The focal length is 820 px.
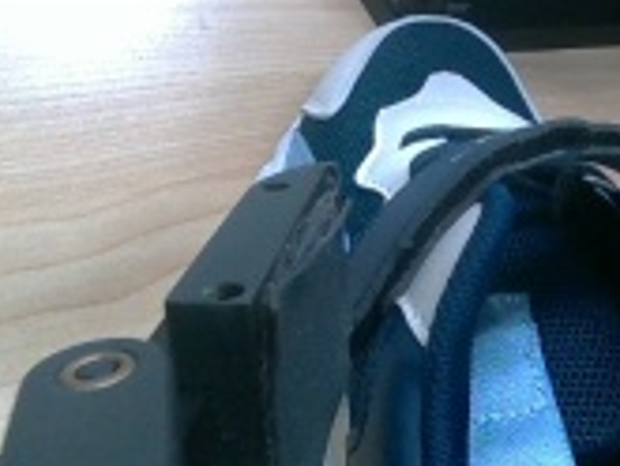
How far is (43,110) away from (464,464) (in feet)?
0.581

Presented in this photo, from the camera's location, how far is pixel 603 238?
157mm

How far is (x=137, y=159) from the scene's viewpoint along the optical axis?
0.811 ft

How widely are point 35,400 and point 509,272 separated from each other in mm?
105

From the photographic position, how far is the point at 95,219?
23.1cm

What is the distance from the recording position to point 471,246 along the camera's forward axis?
0.126 metres

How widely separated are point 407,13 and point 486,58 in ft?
0.242

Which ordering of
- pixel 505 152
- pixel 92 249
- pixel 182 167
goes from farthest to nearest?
pixel 182 167 → pixel 92 249 → pixel 505 152

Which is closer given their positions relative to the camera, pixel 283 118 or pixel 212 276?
pixel 212 276

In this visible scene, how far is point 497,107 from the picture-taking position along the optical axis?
21.9cm

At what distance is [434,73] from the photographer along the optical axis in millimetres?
225

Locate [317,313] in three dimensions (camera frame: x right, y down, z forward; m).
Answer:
(0.001, 0.009, 0.093)

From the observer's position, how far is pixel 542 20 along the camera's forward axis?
32.5 cm

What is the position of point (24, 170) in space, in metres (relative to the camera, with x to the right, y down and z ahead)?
(-0.073, -0.016, 0.237)

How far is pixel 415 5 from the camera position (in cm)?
30.0

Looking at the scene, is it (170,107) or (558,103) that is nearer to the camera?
(170,107)

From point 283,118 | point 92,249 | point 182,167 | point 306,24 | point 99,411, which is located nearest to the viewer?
point 99,411

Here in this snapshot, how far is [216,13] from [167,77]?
39 millimetres

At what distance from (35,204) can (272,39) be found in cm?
10.5

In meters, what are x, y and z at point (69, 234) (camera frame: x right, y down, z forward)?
(-0.059, 0.001, 0.226)

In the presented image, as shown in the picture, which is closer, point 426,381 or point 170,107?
point 426,381

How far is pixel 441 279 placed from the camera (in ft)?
0.406
